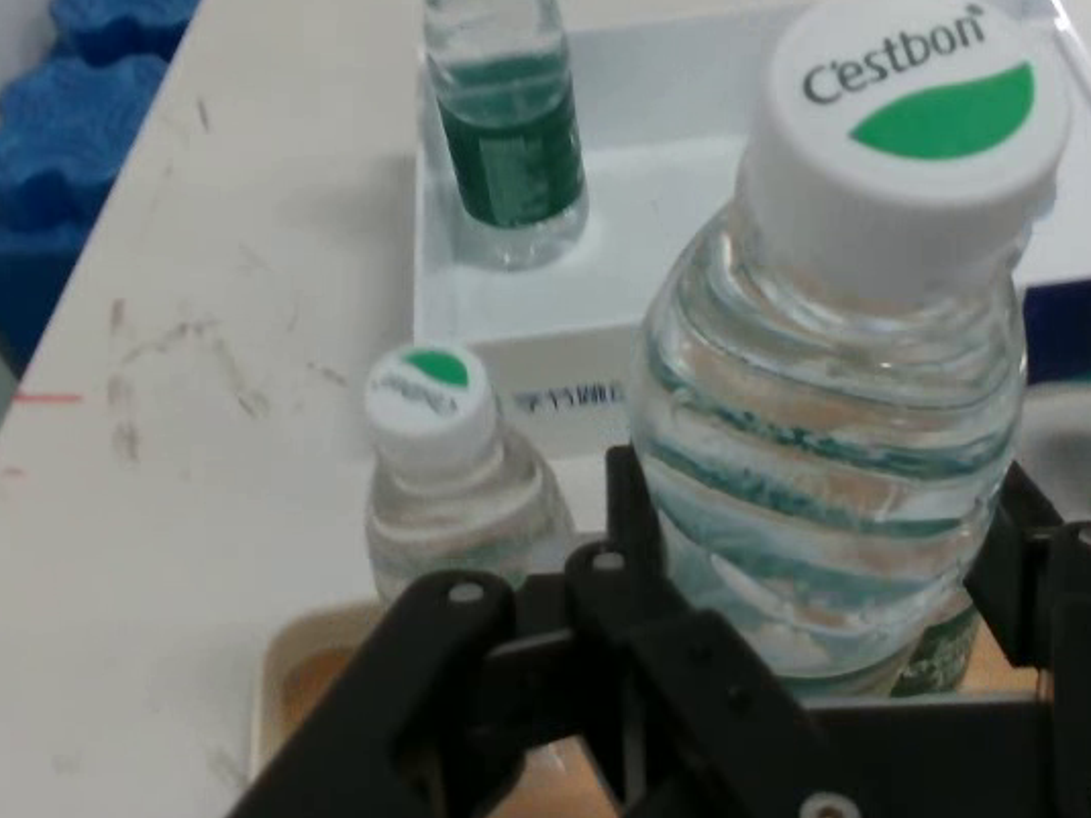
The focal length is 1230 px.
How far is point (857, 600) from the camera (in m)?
0.163
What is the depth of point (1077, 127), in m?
0.519
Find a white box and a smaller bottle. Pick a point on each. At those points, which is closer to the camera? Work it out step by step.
White box: at (667, 88), depth: about 61.8 cm
Smaller bottle: at (463, 490), depth: about 31.9 cm
Depths: 31.9 < 61.8
Closer: smaller bottle
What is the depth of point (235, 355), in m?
0.576
